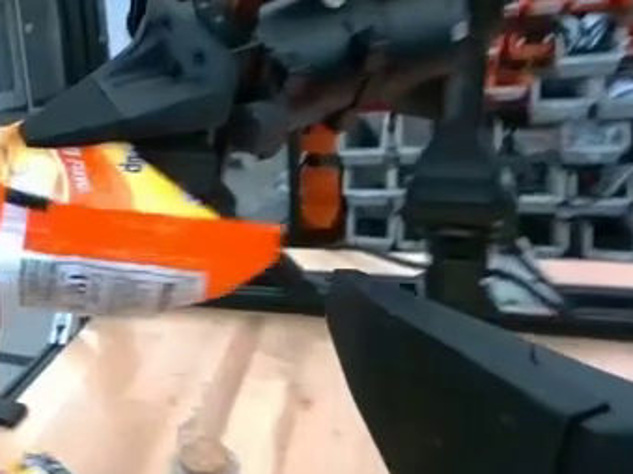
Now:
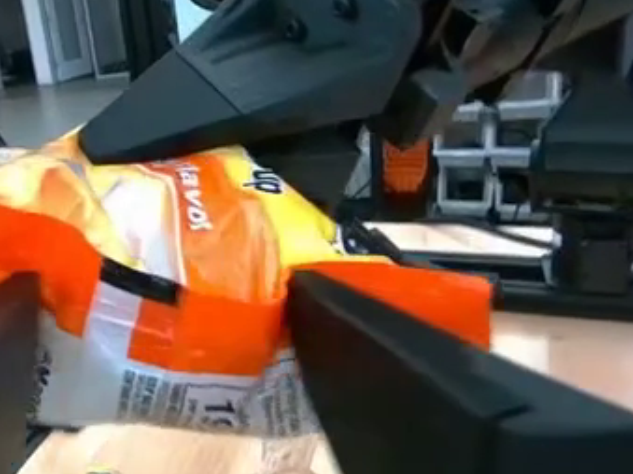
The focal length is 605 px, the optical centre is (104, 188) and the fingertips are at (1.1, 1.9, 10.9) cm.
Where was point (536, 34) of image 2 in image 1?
[355, 84]
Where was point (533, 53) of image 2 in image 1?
[356, 98]
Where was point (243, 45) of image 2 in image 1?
[137, 76]
